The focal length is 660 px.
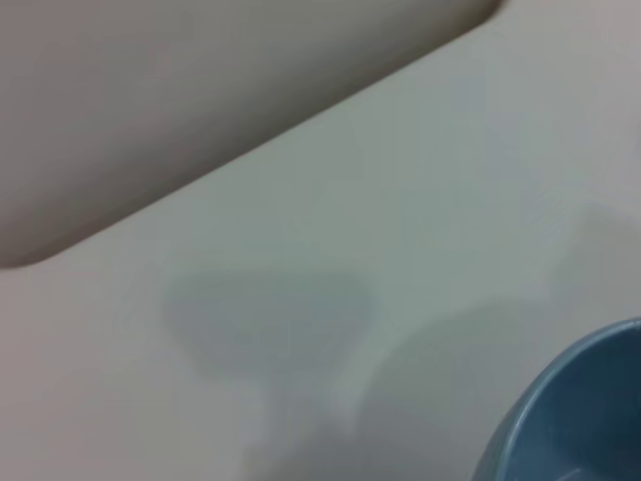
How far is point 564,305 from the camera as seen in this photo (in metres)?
0.343

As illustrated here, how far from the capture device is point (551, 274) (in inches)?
13.85

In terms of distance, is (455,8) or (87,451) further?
(455,8)

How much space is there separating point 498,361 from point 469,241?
0.068 metres

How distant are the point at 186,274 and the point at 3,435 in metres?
0.119

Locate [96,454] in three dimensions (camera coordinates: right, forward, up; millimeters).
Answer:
(-108, 319, -103)

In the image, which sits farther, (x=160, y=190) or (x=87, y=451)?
(x=160, y=190)

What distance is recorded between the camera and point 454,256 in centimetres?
36.0

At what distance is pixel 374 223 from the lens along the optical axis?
1.221ft

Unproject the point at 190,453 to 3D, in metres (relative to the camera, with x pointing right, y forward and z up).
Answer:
(-0.062, 0.317, -0.102)

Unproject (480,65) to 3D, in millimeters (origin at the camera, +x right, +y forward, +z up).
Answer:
(101, 422, 110)

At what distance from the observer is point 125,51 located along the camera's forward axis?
0.335 metres

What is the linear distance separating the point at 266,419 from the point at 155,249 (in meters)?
0.117

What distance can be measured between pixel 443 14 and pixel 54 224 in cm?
30.2

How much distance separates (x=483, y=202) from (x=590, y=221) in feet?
0.184

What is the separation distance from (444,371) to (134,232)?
188 millimetres

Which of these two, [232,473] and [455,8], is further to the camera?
[455,8]

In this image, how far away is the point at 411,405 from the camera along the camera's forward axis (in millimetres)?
325

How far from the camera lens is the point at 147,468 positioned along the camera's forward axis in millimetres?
314

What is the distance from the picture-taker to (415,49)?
1.610ft

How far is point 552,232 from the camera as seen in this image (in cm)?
36.3
